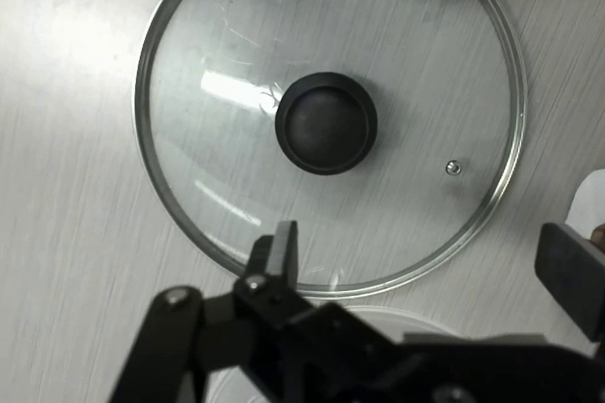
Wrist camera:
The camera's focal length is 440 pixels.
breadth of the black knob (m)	0.06
